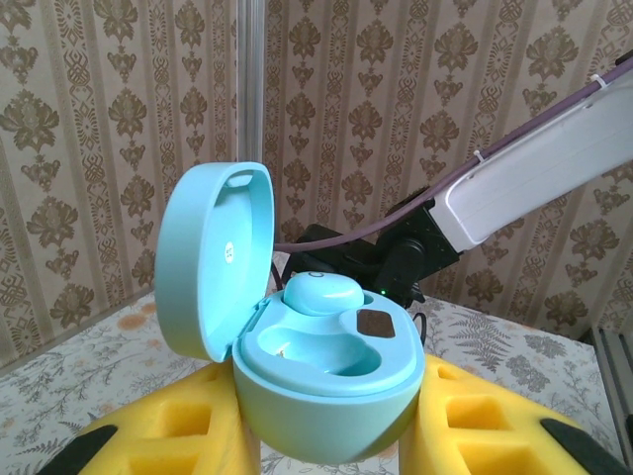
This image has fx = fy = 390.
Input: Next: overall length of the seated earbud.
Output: Roughly 2.0 centimeters at its longest.
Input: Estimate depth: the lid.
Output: Somewhere near 9.2 centimeters.
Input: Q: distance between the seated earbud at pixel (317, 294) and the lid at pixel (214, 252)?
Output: Best guess: 2.7 centimeters.
